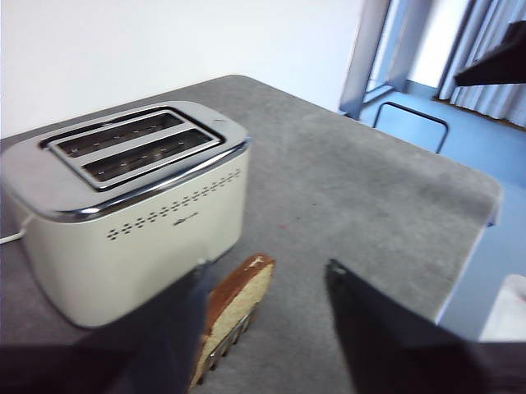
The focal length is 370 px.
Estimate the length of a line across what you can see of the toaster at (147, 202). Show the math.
True size ≈ 24.6 cm
Opposite edges: (24, 246), (247, 168)
Apparent size = sqrt((247 - 24)^2 + (246 - 168)^2) = 236 px
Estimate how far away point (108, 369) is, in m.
0.07
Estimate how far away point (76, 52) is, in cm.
74.7
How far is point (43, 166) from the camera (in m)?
0.35
